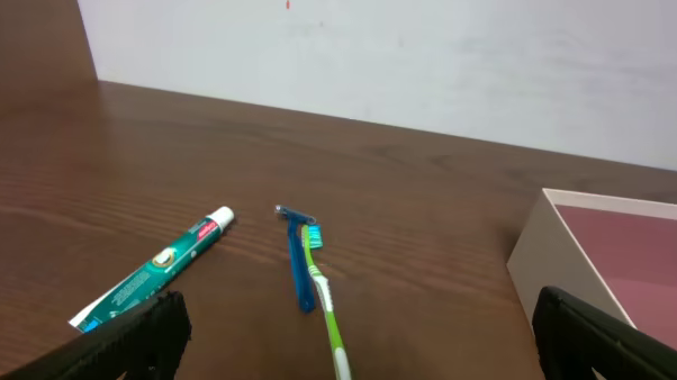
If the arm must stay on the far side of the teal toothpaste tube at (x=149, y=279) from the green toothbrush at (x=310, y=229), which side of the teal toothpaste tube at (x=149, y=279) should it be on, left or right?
Left
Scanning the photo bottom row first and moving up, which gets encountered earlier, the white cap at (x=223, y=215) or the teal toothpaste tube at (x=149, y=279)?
The teal toothpaste tube
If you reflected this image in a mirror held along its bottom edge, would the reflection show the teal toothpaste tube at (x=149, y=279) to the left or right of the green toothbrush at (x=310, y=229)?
Left
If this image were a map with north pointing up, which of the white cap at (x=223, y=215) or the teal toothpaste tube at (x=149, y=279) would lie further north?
The white cap
